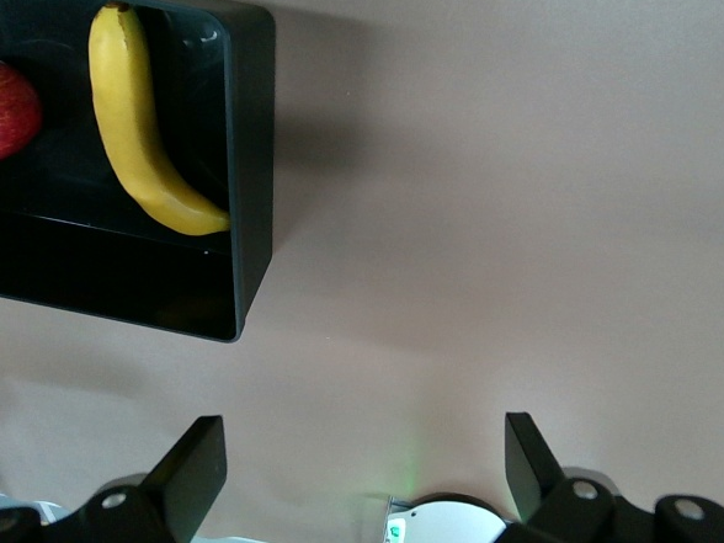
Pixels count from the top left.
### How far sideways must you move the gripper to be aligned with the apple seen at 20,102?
274 mm left.

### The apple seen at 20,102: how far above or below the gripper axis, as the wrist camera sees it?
That's 148 mm up, gripper frame.

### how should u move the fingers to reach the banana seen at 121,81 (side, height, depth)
To get to the banana seen at 121,81: 185 mm left, 159 mm up and 196 mm forward.

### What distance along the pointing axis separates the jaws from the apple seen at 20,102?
216 mm ahead.

